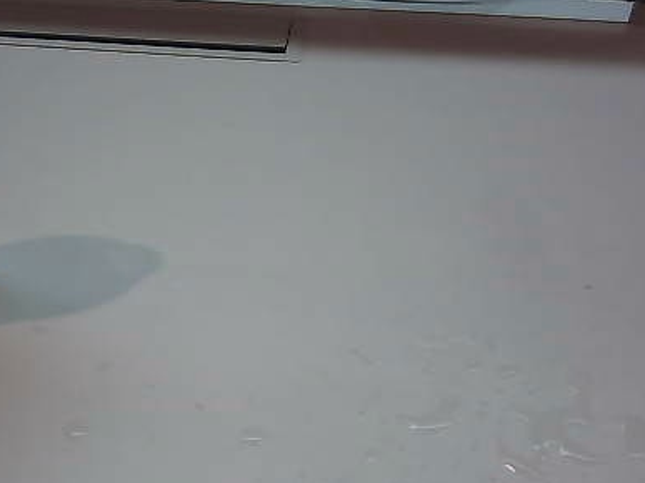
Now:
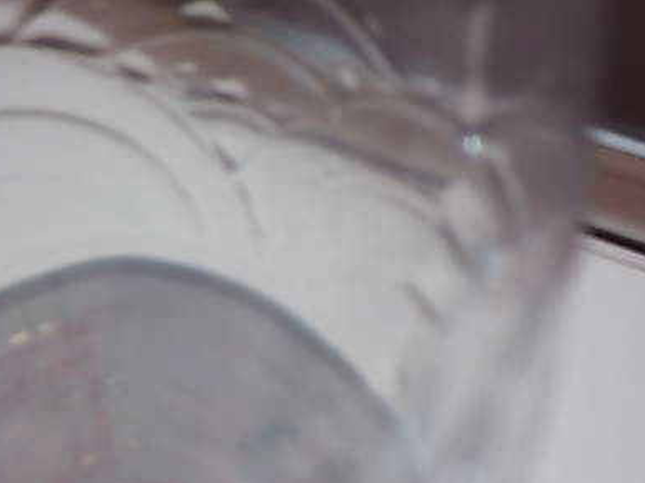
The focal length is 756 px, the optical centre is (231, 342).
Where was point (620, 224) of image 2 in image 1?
[174, 36]
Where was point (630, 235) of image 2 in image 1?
[179, 40]
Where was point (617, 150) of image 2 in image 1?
out of view
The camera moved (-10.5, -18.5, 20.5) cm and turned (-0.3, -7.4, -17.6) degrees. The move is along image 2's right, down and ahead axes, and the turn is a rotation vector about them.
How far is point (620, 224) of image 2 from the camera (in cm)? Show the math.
Same point in image 1: (174, 36)
Lens distortion: small
Without the rotation = (174, 36) rotated by (0.3, 7.4, 17.6) degrees = (367, 41)
Shift in x = 367 - 620 = -253 px
Pixels from centre = 367 - 231 = 136 px
Depth = (focal length × move right - pixels from centre × move ahead) / shift = (756 × (-10.5) - 136 × 20.5) / (-253) = (-7938 - 2788) / (-253) = -10726 / (-253) = 42.4 cm
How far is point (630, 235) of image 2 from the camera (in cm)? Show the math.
Same point in image 1: (179, 40)
Lens distortion: small
Without the rotation = (179, 40) rotated by (0.3, 7.4, 17.6) degrees = (371, 47)
Shift in x = 371 - 630 = -259 px
Pixels from centre = 371 - 231 = 140 px
Depth = (focal length × move right - pixels from centre × move ahead) / shift = (756 × (-10.5) - 140 × 20.5) / (-259) = (-7938 - 2870) / (-259) = -10808 / (-259) = 41.7 cm
